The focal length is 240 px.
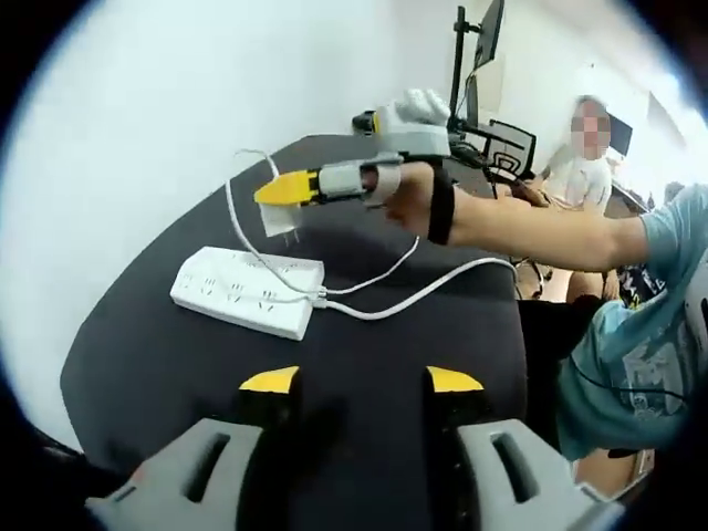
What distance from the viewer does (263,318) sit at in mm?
226

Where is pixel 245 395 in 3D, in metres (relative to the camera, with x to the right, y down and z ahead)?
(-0.045, 0.051, 0.075)

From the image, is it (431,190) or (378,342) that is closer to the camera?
(431,190)

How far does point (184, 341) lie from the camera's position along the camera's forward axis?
223 mm

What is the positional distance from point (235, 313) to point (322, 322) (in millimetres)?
100

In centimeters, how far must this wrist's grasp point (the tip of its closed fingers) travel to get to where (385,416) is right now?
10.9

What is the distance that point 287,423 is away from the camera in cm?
6.5

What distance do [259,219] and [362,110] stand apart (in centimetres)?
131.6

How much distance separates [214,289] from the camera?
0.805ft

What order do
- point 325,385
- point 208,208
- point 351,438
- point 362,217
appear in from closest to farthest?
point 351,438 → point 325,385 → point 362,217 → point 208,208

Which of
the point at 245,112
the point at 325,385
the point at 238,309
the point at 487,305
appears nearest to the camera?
the point at 325,385

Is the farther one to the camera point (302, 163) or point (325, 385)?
point (302, 163)

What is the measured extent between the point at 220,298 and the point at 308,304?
10.7 cm

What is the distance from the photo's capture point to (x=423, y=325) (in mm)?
255

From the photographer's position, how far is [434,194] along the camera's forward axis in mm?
199

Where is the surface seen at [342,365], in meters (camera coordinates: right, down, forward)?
(-0.017, 0.100, 0.221)

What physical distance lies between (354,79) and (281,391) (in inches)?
59.49

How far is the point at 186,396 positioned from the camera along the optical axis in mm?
174

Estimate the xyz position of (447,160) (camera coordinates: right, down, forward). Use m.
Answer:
(0.287, -0.341, 0.667)

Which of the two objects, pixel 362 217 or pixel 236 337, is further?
pixel 362 217

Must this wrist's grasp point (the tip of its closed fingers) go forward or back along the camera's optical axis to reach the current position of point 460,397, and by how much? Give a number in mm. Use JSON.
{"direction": "back", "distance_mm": 48}

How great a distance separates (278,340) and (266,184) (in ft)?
1.388

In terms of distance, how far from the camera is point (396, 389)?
202 millimetres

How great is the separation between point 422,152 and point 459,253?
0.207m

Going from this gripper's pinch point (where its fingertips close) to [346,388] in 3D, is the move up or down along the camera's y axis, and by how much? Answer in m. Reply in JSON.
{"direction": "down", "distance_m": 0.067}

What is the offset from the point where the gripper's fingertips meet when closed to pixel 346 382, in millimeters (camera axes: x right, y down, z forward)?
(-9, 62, 84)

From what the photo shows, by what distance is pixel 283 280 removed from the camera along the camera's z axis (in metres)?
0.253
